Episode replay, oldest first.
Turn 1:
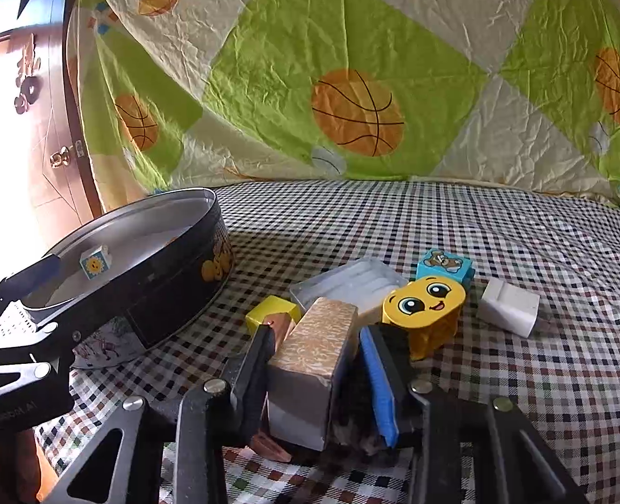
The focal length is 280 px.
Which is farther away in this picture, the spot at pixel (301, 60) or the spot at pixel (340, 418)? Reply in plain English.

In terms of distance to the camera, between the spot at pixel (301, 60) and the spot at pixel (340, 418) the larger belongs to the spot at pixel (301, 60).

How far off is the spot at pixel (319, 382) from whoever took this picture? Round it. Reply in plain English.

The camera's distance to the spot at pixel (319, 382) comes out to 0.09 m.

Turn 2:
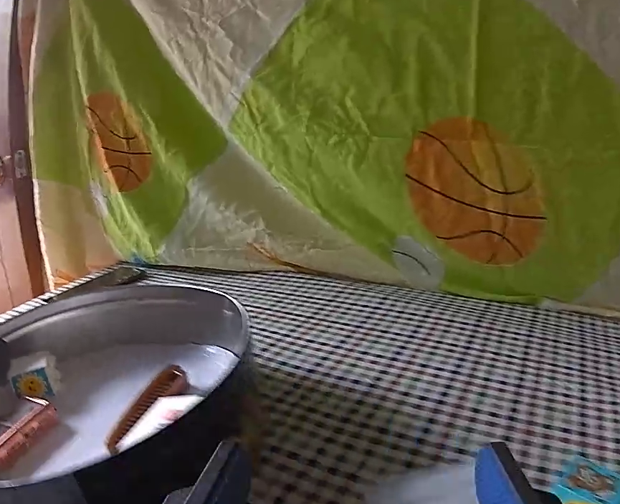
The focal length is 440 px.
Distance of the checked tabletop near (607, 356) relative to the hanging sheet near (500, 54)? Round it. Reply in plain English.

The segment joining the hanging sheet near (500, 54) and the checked tabletop near (607, 356) has a length of 0.32 m.

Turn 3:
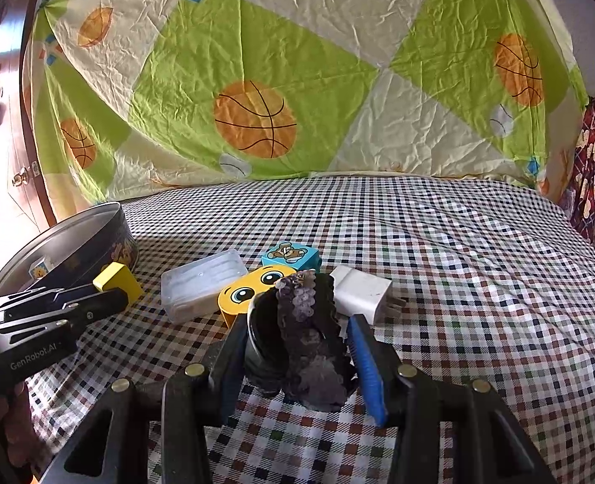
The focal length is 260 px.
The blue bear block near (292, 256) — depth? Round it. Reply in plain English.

Along the camera's viewing axis, the blue bear block near (292, 256) is 0.21 m out.

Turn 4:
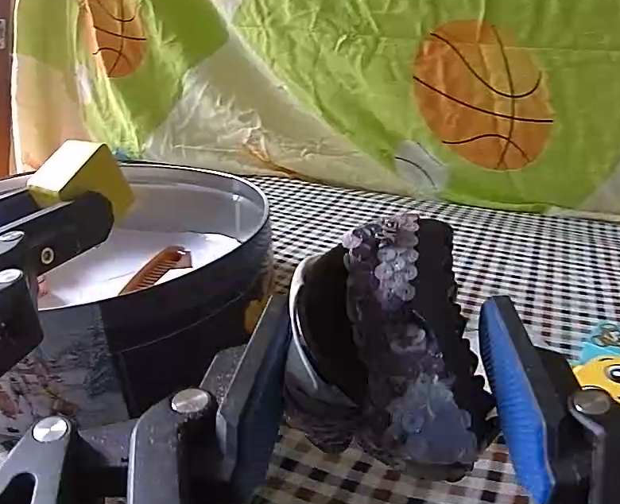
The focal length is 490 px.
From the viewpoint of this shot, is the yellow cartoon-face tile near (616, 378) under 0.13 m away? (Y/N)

N.

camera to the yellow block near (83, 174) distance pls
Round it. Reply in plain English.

The camera sees the yellow block near (83, 174) at a depth of 0.16 m.

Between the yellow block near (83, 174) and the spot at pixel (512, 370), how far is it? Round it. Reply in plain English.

The segment joining the spot at pixel (512, 370) and the yellow block near (83, 174) has a length of 0.15 m.

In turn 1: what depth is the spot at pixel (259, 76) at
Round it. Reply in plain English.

As far as I can tell, the spot at pixel (259, 76) is 0.43 m from the camera.

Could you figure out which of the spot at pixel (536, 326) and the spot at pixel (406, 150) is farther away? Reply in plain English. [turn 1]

Of the pair the spot at pixel (536, 326) and the spot at pixel (406, 150), the one farther out is the spot at pixel (406, 150).

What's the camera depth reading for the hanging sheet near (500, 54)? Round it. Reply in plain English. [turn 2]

Relative to the camera, the hanging sheet near (500, 54) sits at a depth of 0.39 m.

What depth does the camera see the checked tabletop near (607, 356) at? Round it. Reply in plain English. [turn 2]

Relative to the camera, the checked tabletop near (607, 356) sits at a depth of 0.34 m.

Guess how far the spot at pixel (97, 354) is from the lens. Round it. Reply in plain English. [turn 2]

The spot at pixel (97, 354) has a depth from the camera of 0.38 m.

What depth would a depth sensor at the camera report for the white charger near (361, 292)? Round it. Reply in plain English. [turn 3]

The scene depth at the white charger near (361, 292) is 0.18 m.

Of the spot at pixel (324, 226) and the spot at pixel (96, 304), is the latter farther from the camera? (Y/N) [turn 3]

N.

